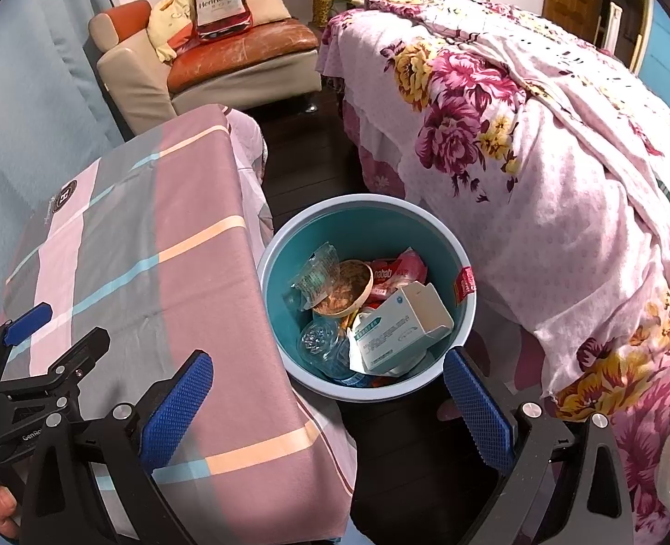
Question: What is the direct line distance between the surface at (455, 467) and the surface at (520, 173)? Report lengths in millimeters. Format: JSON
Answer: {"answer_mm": 686}

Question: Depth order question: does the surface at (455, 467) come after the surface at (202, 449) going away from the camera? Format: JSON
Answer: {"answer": true}

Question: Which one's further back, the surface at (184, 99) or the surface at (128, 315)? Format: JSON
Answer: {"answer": "surface at (184, 99)"}

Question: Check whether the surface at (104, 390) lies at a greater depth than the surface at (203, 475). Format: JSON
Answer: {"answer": true}

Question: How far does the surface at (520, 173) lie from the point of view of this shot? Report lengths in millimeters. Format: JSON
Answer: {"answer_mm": 228}

